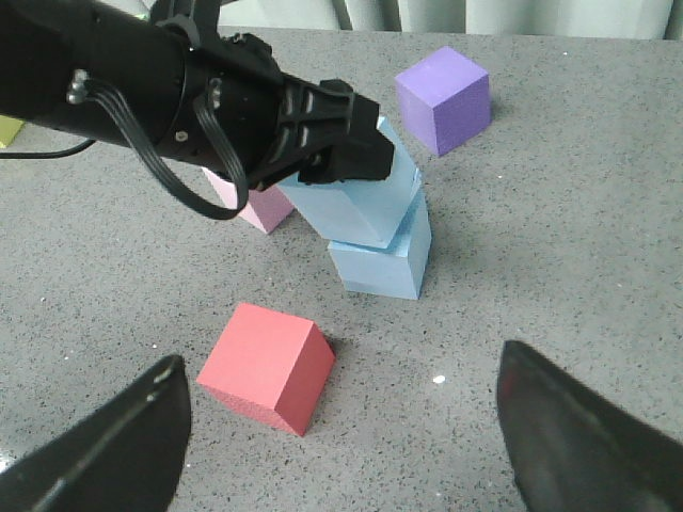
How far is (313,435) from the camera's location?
362 millimetres

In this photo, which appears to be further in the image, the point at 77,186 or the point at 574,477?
the point at 77,186

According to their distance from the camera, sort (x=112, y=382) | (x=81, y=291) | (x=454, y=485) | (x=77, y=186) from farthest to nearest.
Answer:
1. (x=77, y=186)
2. (x=81, y=291)
3. (x=112, y=382)
4. (x=454, y=485)

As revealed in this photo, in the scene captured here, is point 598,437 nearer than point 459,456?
Yes

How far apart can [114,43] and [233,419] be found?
0.275 meters

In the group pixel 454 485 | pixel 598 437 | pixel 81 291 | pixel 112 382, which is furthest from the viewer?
pixel 81 291

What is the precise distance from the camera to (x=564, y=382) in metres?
0.093

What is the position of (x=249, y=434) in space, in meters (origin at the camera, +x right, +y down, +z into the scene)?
(-0.063, 0.135, 0.374)

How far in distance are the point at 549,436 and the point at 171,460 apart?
0.229 ft

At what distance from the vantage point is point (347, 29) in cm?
65.6

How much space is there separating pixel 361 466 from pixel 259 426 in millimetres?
79

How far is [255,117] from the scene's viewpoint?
0.801 ft

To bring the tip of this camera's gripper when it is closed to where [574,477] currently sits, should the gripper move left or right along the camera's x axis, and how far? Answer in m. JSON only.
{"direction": "right", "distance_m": 0.034}

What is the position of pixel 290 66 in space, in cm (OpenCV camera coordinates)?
(-5.6, -21.0, 62.6)

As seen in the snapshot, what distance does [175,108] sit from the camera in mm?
219

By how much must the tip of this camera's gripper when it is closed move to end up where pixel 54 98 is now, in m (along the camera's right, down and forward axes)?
(-0.104, -0.084, 0.072)

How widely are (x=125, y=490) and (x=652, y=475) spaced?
7.5cm

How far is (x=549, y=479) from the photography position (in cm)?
9.2

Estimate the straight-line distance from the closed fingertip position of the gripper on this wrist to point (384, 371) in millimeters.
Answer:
269

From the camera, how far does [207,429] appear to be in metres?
0.383

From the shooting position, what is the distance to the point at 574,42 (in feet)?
1.747

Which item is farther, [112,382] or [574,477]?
[112,382]

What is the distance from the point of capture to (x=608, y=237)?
398 mm

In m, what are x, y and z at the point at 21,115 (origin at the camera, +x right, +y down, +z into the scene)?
(-0.113, -0.046, 0.190)

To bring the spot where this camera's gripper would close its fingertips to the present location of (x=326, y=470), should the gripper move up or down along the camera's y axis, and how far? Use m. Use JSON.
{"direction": "down", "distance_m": 0.117}
